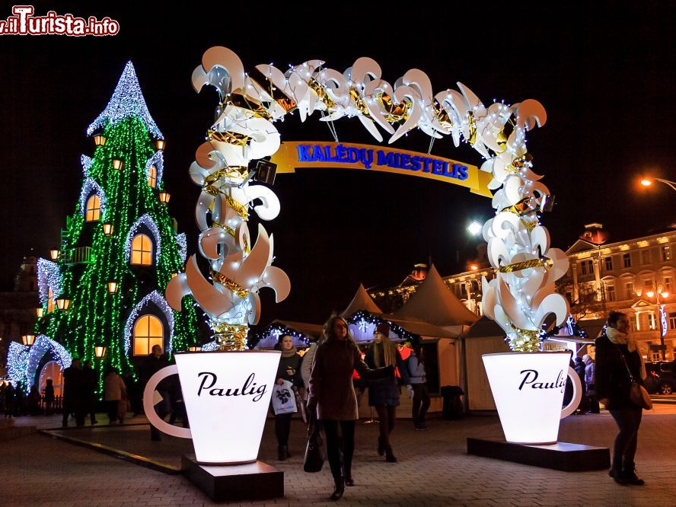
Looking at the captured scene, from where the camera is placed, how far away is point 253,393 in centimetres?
773

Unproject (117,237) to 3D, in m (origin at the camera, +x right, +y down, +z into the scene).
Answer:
(-10.57, -0.75, 32.40)

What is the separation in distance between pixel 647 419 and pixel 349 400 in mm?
11679

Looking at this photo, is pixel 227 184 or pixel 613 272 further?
pixel 613 272

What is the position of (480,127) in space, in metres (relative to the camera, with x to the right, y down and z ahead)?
(2.26, -1.99, 10.63)

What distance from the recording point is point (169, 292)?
27.1 feet

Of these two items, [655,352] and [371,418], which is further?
[655,352]

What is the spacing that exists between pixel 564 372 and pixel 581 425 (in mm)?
6498

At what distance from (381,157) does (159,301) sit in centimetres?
2483

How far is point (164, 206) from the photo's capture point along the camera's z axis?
34.7m

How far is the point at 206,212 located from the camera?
8576mm

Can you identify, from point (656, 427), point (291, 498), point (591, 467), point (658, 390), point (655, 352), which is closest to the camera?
point (291, 498)

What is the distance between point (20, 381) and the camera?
32372mm

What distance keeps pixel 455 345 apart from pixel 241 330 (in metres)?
14.3

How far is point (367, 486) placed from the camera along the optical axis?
7.36m

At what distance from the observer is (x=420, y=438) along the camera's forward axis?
1281 cm

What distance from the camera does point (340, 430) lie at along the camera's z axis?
7.32 meters

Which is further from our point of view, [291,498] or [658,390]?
[658,390]

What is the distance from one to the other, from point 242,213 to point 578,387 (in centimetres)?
544

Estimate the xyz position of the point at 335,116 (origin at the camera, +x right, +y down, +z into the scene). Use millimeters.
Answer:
(-39, -2010, 9852)

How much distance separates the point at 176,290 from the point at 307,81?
3.39m

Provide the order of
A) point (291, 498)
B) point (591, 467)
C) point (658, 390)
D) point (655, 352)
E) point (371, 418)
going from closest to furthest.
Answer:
point (291, 498) < point (591, 467) < point (371, 418) < point (658, 390) < point (655, 352)

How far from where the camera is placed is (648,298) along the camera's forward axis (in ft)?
198
